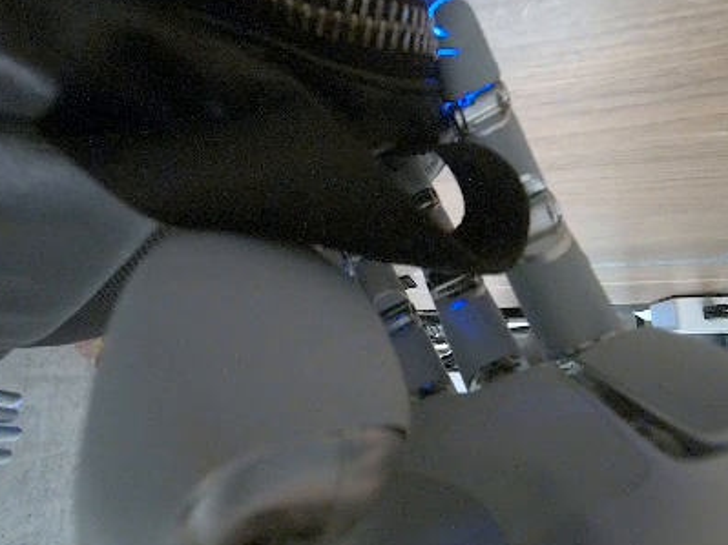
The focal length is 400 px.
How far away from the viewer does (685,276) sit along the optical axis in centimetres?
47.9

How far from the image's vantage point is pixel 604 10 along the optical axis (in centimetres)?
13.3

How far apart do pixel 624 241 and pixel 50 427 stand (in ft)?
4.289

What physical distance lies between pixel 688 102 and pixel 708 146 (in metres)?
0.050

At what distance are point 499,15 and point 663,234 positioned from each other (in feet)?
0.953

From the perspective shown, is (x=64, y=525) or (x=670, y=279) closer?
(x=670, y=279)

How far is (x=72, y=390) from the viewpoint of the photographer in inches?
43.17

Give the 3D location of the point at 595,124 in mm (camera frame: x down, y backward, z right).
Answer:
(-62, -190, 105)

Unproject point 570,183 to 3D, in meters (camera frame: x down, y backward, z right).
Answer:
(-0.048, -0.246, 0.122)

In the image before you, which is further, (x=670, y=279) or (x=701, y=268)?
(x=670, y=279)

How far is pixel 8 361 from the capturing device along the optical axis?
930mm

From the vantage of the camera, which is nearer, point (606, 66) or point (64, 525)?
point (606, 66)

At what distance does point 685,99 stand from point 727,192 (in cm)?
12.7

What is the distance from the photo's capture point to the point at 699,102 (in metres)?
0.176

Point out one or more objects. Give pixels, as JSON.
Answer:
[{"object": "zipper", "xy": [318, 2]}]

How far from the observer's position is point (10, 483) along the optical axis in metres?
0.913

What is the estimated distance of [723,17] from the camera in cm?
13.7

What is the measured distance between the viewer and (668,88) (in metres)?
0.168
